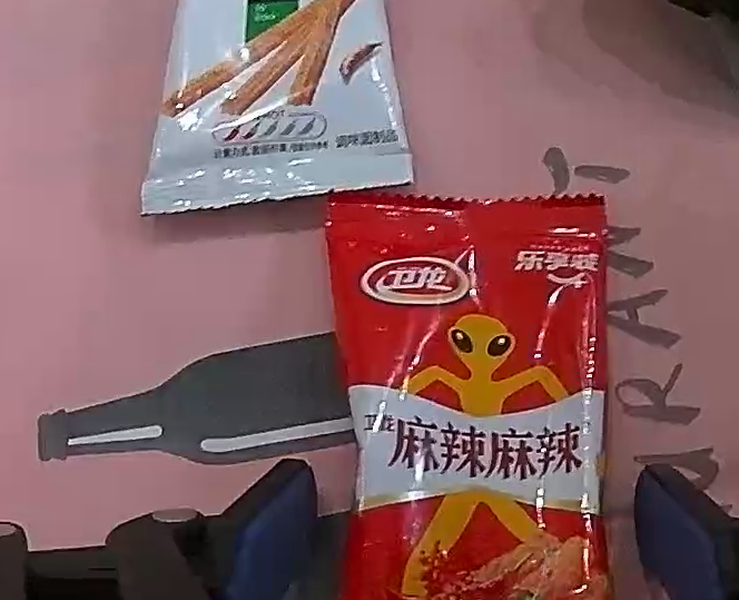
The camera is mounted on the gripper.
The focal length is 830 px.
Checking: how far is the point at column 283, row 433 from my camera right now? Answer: 17.2cm.
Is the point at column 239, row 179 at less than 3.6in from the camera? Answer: No.
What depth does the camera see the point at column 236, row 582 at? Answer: 10.8cm.
